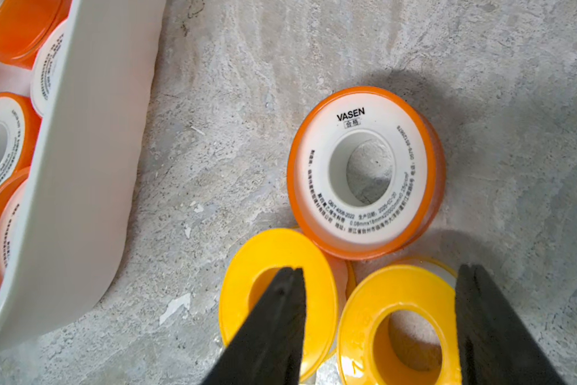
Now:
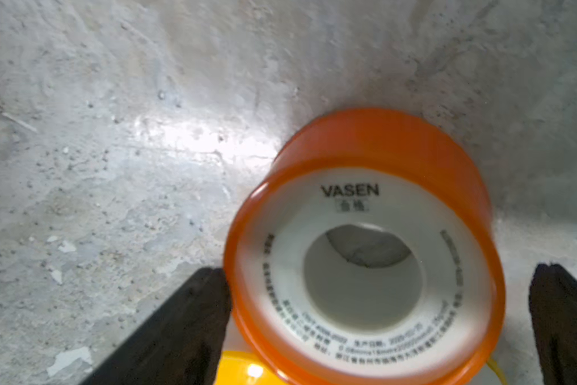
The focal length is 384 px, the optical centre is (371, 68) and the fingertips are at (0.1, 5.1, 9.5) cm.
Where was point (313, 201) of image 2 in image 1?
[333, 124]
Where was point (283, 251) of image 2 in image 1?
[318, 159]
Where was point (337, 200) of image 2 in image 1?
[344, 122]
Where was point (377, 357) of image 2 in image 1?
[372, 225]
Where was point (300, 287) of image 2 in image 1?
[327, 183]
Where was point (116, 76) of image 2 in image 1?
[248, 98]
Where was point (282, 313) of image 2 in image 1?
[317, 204]
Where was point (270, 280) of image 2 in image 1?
[312, 181]
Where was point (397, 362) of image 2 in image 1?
[384, 227]
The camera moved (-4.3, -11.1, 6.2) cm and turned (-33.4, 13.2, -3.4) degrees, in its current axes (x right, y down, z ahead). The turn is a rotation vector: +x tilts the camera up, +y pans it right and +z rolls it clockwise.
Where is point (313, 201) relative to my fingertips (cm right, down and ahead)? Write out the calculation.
Same point in image 1: (333, 124)
Lens distortion: small
Corrected for the turn = (333, 124) rotated by (33.4, -13.2, 3.4) degrees = (232, -122)
Disparity in y = -122 - 201 = -323 px
Pixels from centre = -122 - 68 = -190 px
Depth = (focal length × move down - pixels from centre × move ahead) / disparity = (384 × (-11.1) - (-190) × 6.2) / (-323) = (-4262.4 - (-1178)) / (-323) = -3084.4 / (-323) = 9.5 cm
Right of the camera ≈ -1.5 cm
Down from the camera ≈ 3.1 cm
From the fingertips = (right, down, depth) - fingertips = (-1.5, 3.1, 9.5) - (0.1, 5.1, 9.5) = (-1.6, -2.0, 0.0) cm
Would the fingertips close on that exact spot? maybe
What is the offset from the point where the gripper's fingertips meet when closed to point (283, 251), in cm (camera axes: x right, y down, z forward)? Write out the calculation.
Same point in image 1: (318, 159)
Lens distortion: small
Corrected for the turn = (318, 159) rotated by (33.4, -13.2, 3.4) degrees = (218, -82)
Disparity in y = -82 - 251 = -333 px
Pixels from centre = -82 - 68 = -150 px
Depth = (focal length × move down - pixels from centre × move ahead) / disparity = (384 × (-11.1) - (-150) × 6.2) / (-333) = (-4262.4 - (-930)) / (-333) = -3332.4 / (-333) = 10.0 cm
Right of the camera ≈ -2.3 cm
Down from the camera ≈ 4.4 cm
From the fingertips = (right, down, depth) - fingertips = (-2.3, 4.4, 10.0) - (0.1, 5.1, 9.5) = (-2.4, -0.7, 0.5) cm
Would the fingertips close on that exact spot? maybe
